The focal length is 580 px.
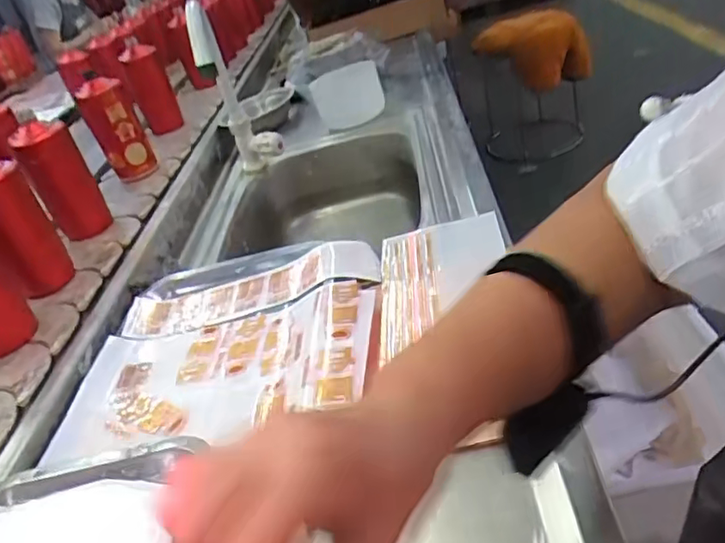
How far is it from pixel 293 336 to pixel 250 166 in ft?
1.701

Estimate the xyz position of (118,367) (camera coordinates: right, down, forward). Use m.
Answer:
(-0.258, 0.101, 0.616)

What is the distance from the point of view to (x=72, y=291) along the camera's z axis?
2.456 feet

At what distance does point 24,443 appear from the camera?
0.547m

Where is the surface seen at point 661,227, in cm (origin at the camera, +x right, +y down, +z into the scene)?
(15.0, -2.2, 29.3)

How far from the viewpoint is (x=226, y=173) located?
1.074m

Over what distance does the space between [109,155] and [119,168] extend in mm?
28

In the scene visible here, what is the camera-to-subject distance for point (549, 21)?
2639 millimetres

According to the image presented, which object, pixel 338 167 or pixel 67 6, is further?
pixel 67 6

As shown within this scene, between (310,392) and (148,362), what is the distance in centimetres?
22.3

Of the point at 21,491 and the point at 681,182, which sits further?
the point at 21,491

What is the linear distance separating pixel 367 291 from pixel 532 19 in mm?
2435

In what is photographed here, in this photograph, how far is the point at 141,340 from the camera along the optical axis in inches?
25.60

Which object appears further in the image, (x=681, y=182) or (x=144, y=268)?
(x=144, y=268)

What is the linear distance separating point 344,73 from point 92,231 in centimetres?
56.0

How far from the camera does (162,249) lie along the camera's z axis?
2.774 feet

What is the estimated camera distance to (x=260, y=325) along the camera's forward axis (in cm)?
61.6

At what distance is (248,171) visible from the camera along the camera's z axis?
1.016 m

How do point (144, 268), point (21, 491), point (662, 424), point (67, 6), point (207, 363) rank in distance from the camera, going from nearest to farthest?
1. point (21, 491)
2. point (207, 363)
3. point (144, 268)
4. point (662, 424)
5. point (67, 6)

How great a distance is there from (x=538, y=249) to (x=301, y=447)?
19.6 centimetres

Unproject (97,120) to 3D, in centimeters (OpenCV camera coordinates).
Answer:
(-44.8, -25.5, 98.5)

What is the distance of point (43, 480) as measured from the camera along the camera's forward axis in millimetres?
437

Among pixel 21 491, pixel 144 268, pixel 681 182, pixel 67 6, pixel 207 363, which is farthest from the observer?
pixel 67 6
